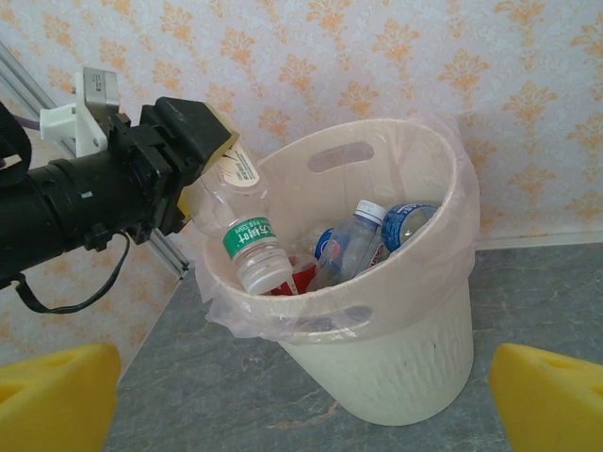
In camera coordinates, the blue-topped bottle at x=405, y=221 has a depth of 383 millimetres.
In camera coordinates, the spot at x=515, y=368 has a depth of 83 millimetres.
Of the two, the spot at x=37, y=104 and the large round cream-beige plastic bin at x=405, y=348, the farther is the spot at x=37, y=104.
